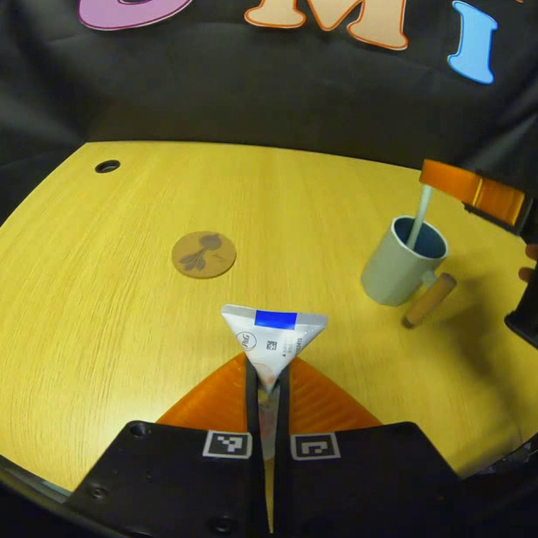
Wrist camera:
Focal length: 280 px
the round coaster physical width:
3.4 inches
